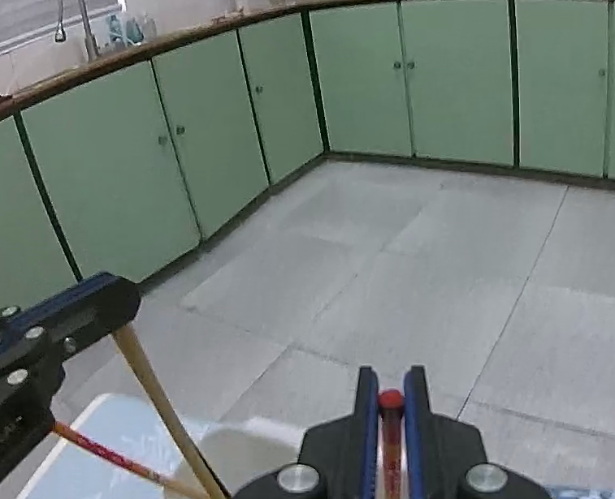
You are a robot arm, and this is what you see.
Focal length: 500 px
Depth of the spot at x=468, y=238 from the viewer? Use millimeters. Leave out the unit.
1569
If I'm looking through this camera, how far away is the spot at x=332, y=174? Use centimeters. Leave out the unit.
226.2
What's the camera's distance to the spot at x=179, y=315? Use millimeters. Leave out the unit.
1530
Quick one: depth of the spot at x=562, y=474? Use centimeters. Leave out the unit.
79.4
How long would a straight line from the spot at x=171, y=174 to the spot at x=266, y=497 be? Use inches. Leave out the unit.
66.3
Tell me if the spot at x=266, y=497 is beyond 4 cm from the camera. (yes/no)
yes
